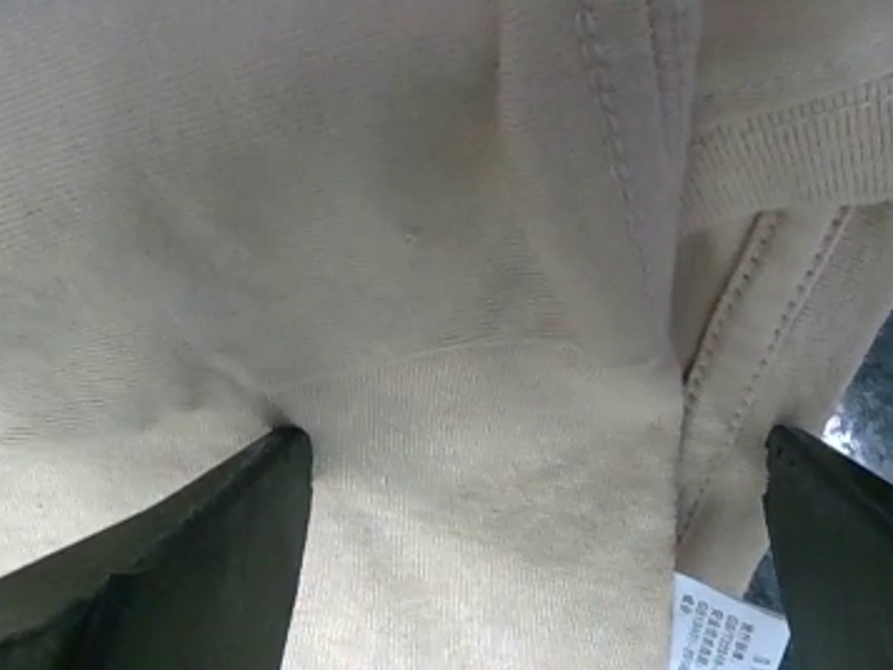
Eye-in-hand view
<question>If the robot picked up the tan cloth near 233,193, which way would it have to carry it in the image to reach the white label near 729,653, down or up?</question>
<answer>down</answer>
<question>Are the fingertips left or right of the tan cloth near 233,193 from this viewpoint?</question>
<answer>right</answer>
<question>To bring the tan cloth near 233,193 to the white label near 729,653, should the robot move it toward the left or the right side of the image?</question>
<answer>right</answer>
